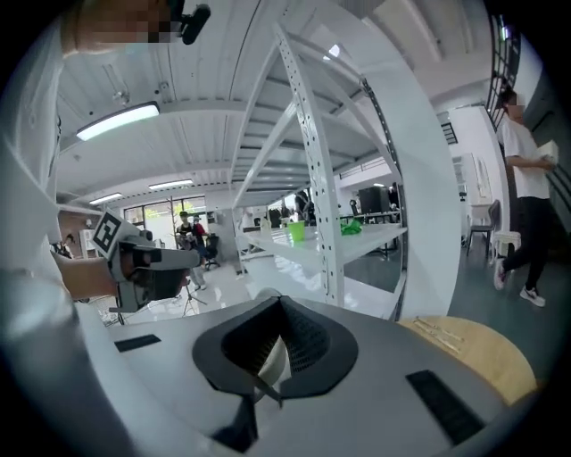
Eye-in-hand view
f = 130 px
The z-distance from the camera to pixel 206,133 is 76.4 inches.
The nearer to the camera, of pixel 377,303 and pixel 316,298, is pixel 377,303.
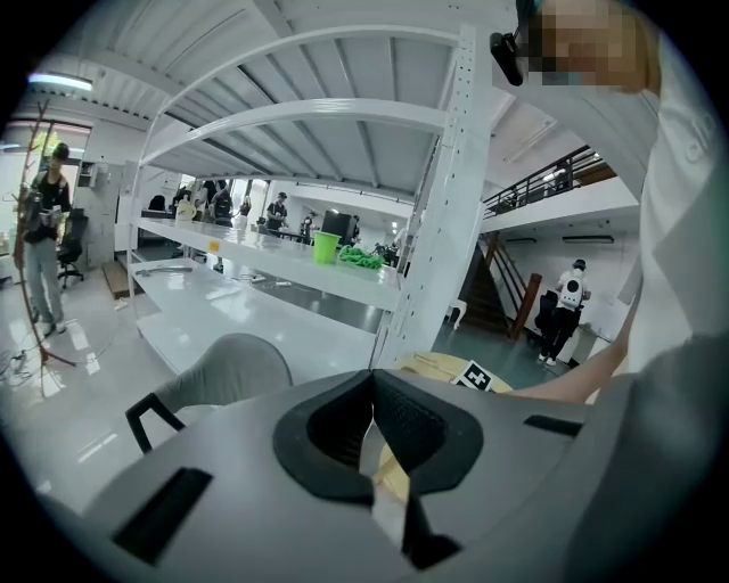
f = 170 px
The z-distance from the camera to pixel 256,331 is 28.9 inches.
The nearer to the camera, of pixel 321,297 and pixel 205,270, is pixel 205,270.
